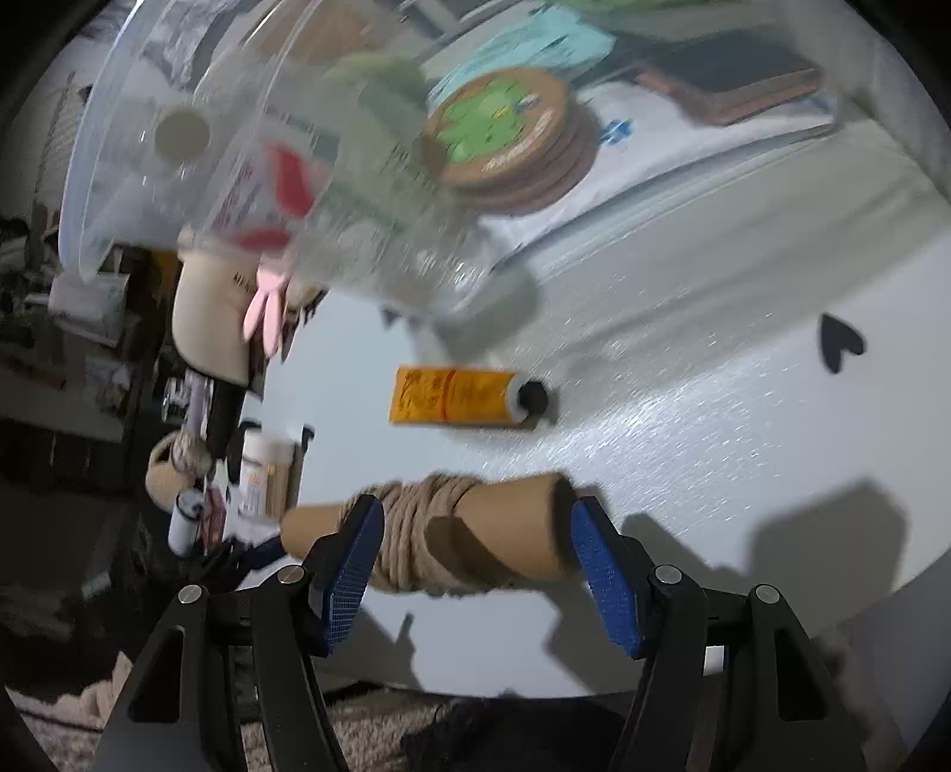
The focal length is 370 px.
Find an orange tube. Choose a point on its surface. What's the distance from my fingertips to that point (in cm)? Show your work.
Where the fingertips would meet: at (479, 513), depth ~ 12.9 cm
Orange tube: at (457, 394), depth ~ 17.4 cm
Forward = object depth - fingertip depth = 17.4 - 12.9 = 4.5 cm
Right of the fingertips ~ -1.0 cm
Down from the fingertips ~ -4.5 cm
Distance = sqrt(forward**2 + right**2 + down**2) = sqrt(4.5**2 + (-1.0)**2 + (-4.5)**2) = 6.4 cm
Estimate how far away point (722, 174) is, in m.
0.123
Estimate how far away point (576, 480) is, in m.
0.150
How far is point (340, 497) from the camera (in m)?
0.235
